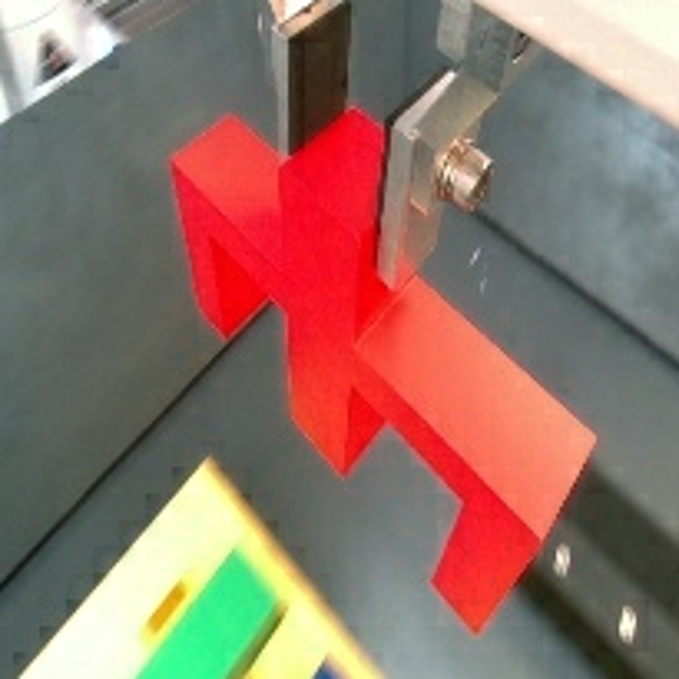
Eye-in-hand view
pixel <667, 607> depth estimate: 0.379 m.
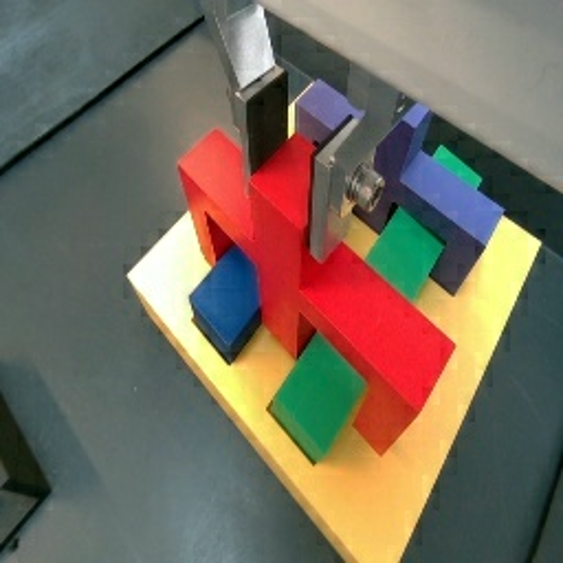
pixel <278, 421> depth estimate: 0.213 m.
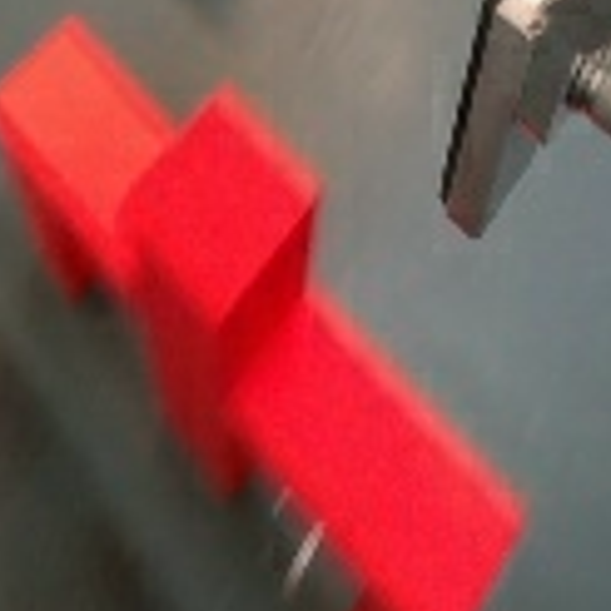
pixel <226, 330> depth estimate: 0.158 m.
